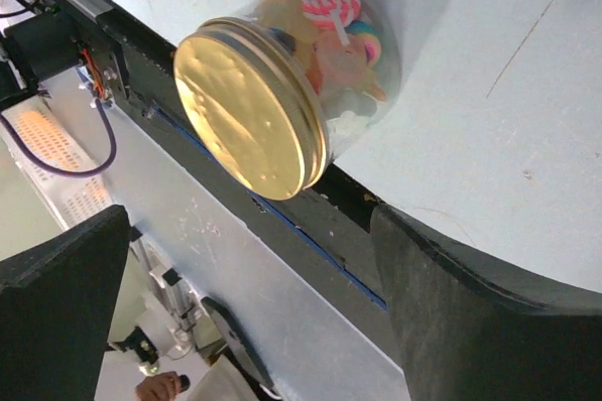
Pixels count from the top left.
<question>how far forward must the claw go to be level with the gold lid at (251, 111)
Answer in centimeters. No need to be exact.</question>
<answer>4</answer>
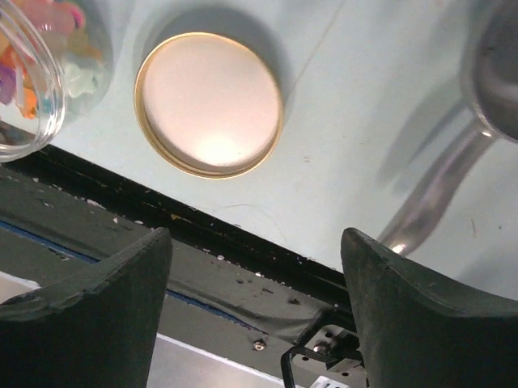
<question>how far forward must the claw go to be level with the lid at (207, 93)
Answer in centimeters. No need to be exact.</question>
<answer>9</answer>
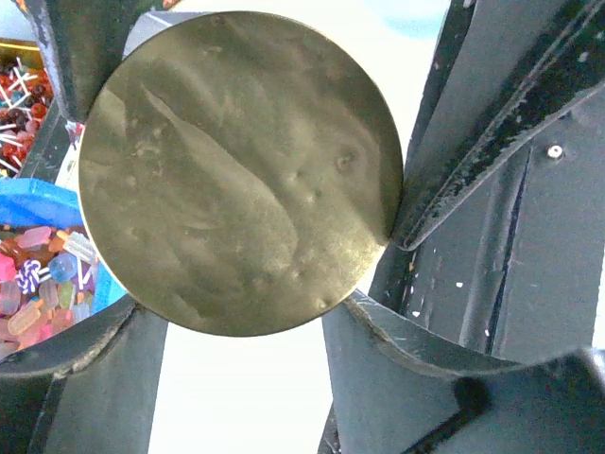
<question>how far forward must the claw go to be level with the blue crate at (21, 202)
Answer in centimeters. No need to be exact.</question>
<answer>11</answer>
